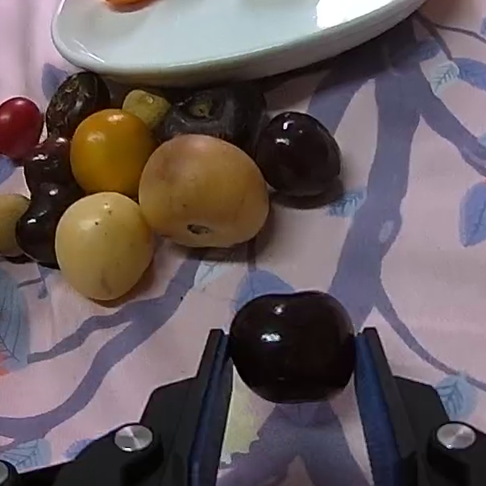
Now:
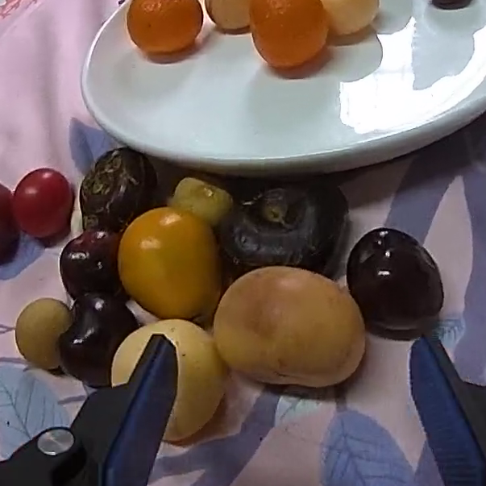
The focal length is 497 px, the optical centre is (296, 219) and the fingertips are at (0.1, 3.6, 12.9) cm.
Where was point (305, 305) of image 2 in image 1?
[205, 156]
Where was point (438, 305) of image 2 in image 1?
[336, 175]
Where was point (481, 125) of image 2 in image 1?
[397, 38]
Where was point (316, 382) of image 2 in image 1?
[226, 238]
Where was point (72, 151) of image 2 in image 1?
[43, 88]
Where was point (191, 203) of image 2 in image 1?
[135, 109]
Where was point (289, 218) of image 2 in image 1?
[212, 111]
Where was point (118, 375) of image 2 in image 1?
[59, 243]
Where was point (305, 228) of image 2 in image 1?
[224, 118]
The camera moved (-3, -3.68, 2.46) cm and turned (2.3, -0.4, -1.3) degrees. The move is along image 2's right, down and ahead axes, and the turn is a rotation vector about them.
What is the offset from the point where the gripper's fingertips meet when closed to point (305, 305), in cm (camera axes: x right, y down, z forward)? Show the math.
Match in image 1: (205, 156)
Lens distortion: small
Corrected for the turn = (205, 156) rotated by (-2.3, 0.4, 1.3) degrees = (210, 174)
Parallax in y = 174 − 305 = -131 px
Pixels from centre = 174 − 219 = -45 px
Depth = (focal length × move down − pixels from centre × move ahead) ÷ parallax = (497 × (-3.68) − (-45) × 2.46) ÷ (-131) = (-1828.96 − (-110.7)) ÷ (-131) = -1718.26 ÷ (-131) = 13.1 cm
Right of the camera = (x − centre x) × depth ÷ focal length = (305 − 296) × 13.1 ÷ 497 = 0.2 cm
Down from the camera = (y − centre y) × depth ÷ focal length = (305 − 219) × 13.1 ÷ 497 = 2.3 cm
Offset = (right, down, depth) − fingertips = (0.2, 2.3, 13.1) − (0.1, 3.6, 12.9) = (0.1, -1.3, 0.2) cm
Is that point where the fingertips would close? maybe
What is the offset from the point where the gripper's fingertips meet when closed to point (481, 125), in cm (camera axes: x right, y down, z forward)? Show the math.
Match in image 1: (397, 38)
Lens distortion: noticeable, but triangulation still works here
Corrected for the turn = (397, 38) rotated by (-2.3, 0.4, 1.3) degrees = (403, 62)
Parallax in x = 403 − 481 = -78 px
Pixels from centre = 403 − 296 = 107 px
Depth = (focal length × move right − pixels from centre × move ahead) ÷ parallax = (497 × (-3) − 107 × 2.46) ÷ (-78) = (-1491 − 263.22) ÷ (-78) = -1754.22 ÷ (-78) = 22.5 cm
Right of the camera ≈ 8.9 cm
Down from the camera ≈ -4.5 cm
Offset = (right, down, depth) − fingertips = (8.9, -4.5, 22.5) − (0.1, 3.6, 12.9) = (8.8, -8.1, 9.6) cm
Is that point where the fingertips would close? no
